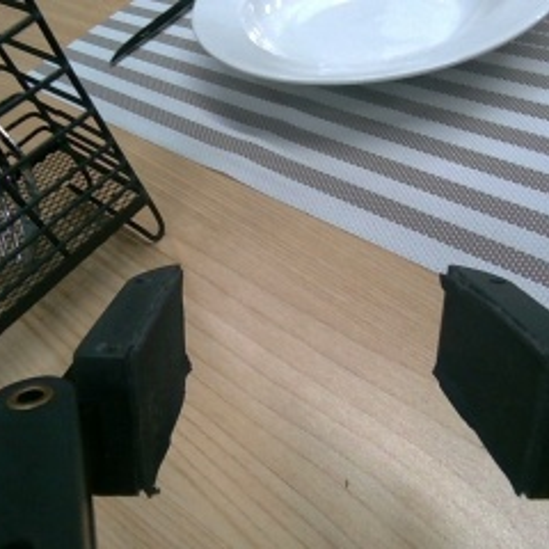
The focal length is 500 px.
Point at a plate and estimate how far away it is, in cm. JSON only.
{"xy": [289, 40], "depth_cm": 31.3}
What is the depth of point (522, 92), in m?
0.252
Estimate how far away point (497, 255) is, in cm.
19.9
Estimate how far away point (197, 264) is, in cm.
23.1
